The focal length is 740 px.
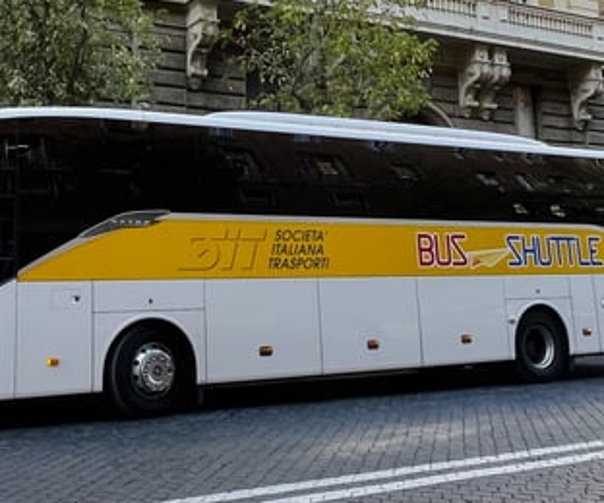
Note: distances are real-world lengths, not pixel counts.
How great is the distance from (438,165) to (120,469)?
24.0 ft

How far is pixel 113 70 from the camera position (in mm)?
12948

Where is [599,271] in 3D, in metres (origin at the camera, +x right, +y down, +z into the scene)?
(4.93, 0.35, 13.66)

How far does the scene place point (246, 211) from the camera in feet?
31.9

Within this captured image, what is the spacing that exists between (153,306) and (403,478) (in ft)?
13.1

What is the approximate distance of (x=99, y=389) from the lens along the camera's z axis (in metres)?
8.43

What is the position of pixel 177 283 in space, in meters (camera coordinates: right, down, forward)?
(-1.58, 0.40, 9.06)

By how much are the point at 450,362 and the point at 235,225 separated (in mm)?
4076

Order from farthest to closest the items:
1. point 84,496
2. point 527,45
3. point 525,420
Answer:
point 527,45 → point 525,420 → point 84,496

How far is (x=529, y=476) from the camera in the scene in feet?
20.4

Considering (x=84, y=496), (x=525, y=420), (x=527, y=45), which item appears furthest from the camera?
(x=527, y=45)

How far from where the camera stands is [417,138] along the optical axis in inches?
454

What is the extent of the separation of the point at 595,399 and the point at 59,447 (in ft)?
23.2

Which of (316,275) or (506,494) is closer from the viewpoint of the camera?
(506,494)

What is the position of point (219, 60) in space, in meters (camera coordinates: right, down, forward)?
(-2.23, -4.98, 19.35)

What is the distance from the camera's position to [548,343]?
1295 centimetres

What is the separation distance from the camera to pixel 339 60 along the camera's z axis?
15.4 m

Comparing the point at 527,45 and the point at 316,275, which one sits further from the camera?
the point at 527,45

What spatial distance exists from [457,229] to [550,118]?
1538cm

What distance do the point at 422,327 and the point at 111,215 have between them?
16.5ft

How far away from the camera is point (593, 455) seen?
7.04 metres

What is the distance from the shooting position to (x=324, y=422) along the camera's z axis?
856 cm
